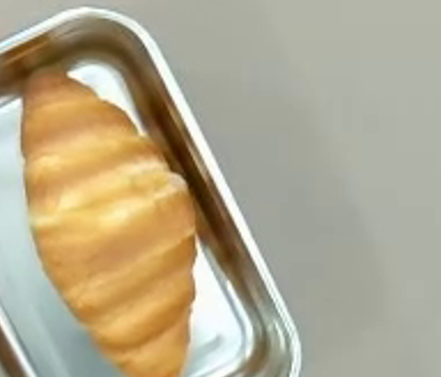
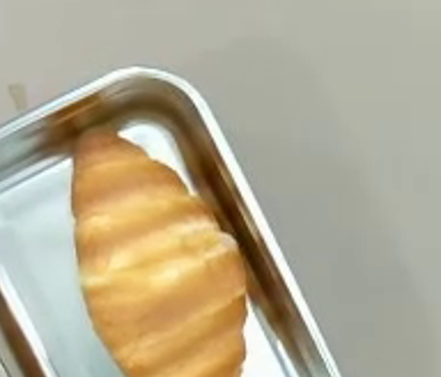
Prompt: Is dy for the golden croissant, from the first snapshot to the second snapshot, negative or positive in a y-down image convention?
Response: positive

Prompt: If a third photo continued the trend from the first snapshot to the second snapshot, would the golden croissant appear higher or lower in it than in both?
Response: lower

